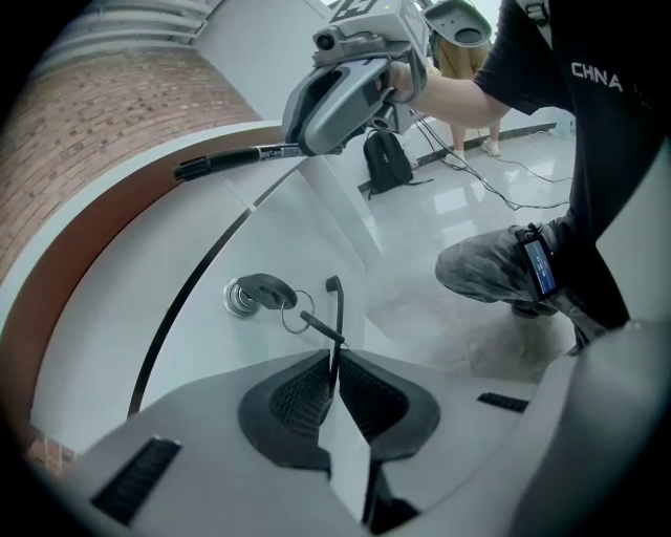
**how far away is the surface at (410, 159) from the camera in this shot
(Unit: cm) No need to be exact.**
approximately 127 cm

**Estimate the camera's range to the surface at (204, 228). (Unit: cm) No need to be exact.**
approximately 14 cm

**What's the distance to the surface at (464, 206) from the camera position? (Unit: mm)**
approximately 782 mm

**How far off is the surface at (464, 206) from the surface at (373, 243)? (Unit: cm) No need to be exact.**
approximately 64 cm

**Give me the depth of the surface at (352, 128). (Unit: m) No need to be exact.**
approximately 0.09 m

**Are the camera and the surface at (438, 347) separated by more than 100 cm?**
no

